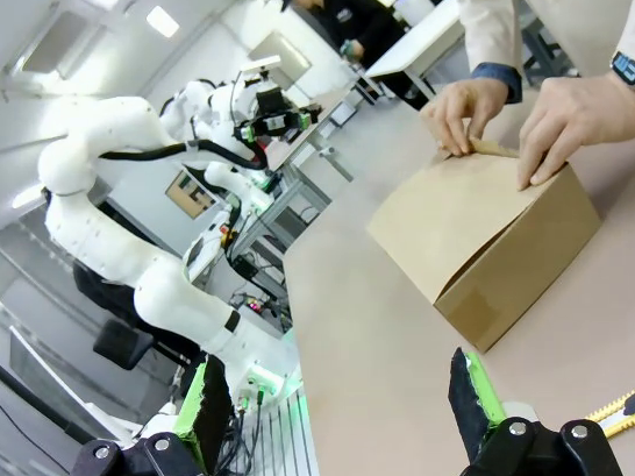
Measured in 3D, the distance from pixel (627, 308) to the box @ (482, 234) is 5.9 inches.
Pixel (7, 264) lies at a distance from pixel (28, 308) of about 19.2 inches.
Relative to the camera, pixel (586, 466) sits at a depth of 2.9 inches.
The z-distance from the camera to the box @ (482, 234) is 14.5 inches.
The camera's distance to pixel (28, 308) comes out to 120.6 inches.
The distance from the camera to pixel (413, 390) is 17.0 inches.
Pixel (627, 308) is at a depth of 11.2 inches.
